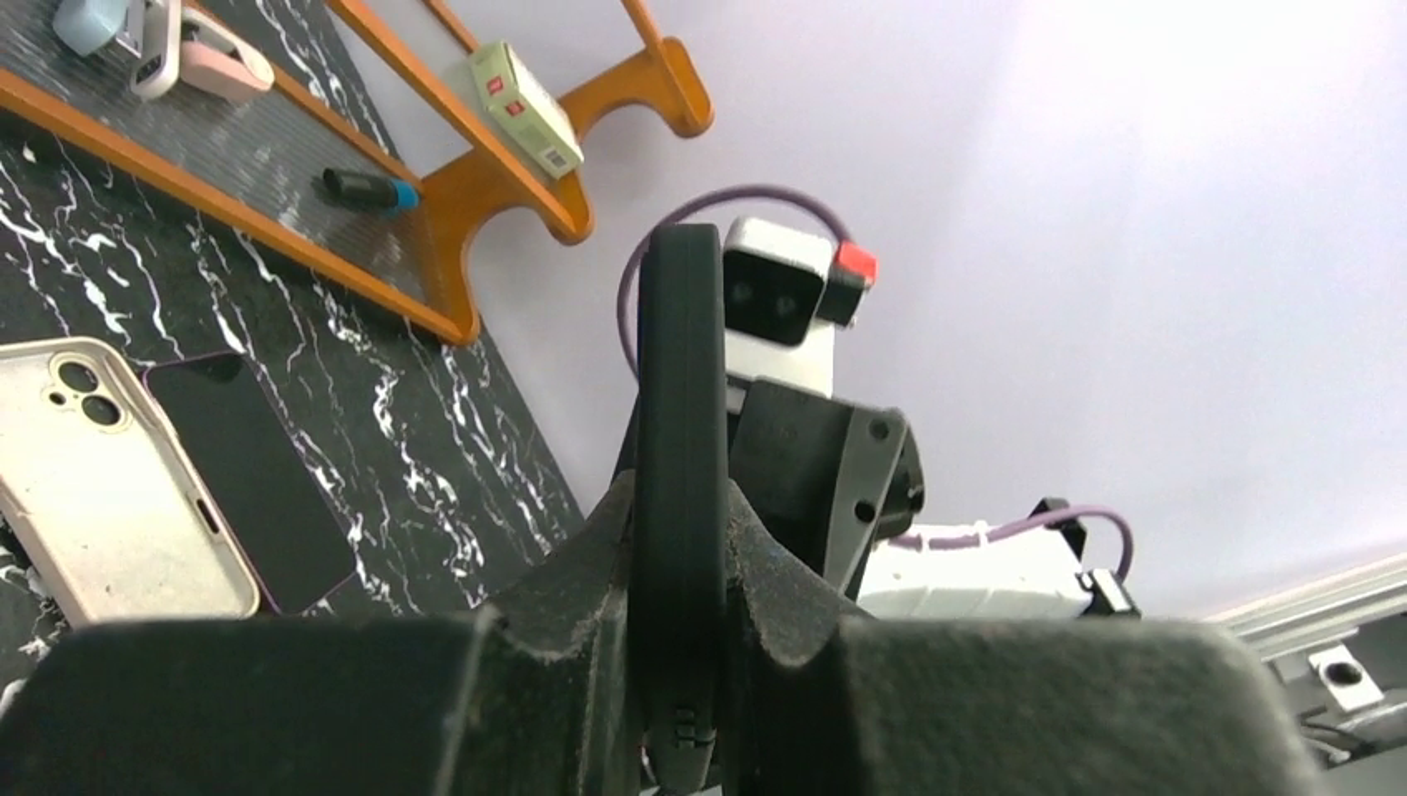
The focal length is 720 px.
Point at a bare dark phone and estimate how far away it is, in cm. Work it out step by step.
Position in the image: (251, 481)
Edge pixels: (194, 358), (320, 598)
Span in pixels = sqrt((320 - 194)^2 + (598 - 358)^2) = 271 px
True span: about 14.6 cm
Distance from the camera = focal length * true span / span in pixels = 720 * 14.6 / 271 = 38.8 cm
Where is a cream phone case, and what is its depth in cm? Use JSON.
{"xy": [90, 481], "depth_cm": 30.7}
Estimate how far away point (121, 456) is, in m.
0.324
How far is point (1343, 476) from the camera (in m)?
0.707
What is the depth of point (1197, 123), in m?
0.664
